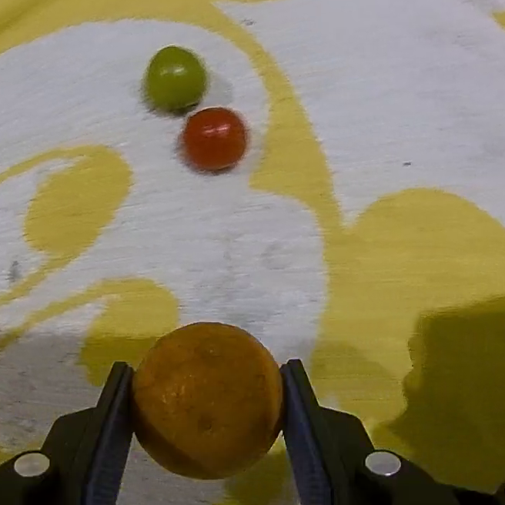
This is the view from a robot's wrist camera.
[request] Relative to the red fruit at pixel (214, 138), is the orange at pixel (206, 400) farther from or closer to the camera?
[reply] closer
[request] Please say whether the red fruit at pixel (214, 138) is narrow enough for gripper fingers that open to 5cm. Return a boolean.
[reply] true
[request] In the picture, does the path from the orange at pixel (206, 400) to the red fruit at pixel (214, 138) go down or up?
[reply] up
